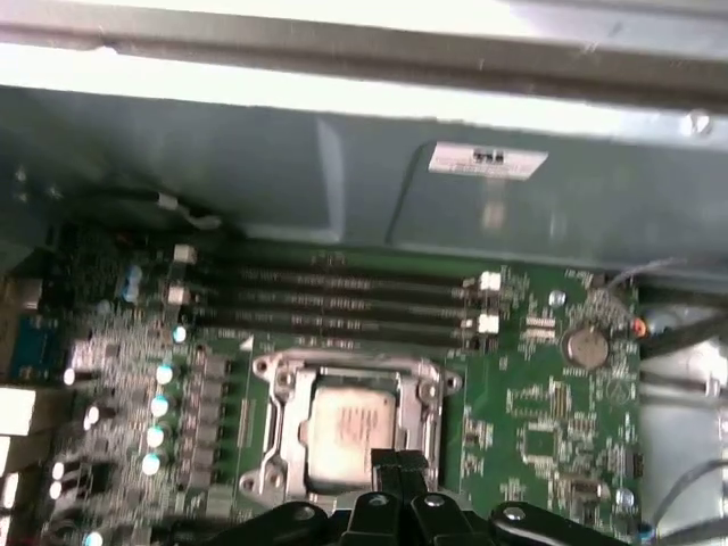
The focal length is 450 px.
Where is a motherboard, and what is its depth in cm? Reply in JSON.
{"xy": [239, 372], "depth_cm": 22.1}
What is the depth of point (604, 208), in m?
0.15
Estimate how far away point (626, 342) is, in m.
0.23
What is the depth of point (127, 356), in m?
0.22
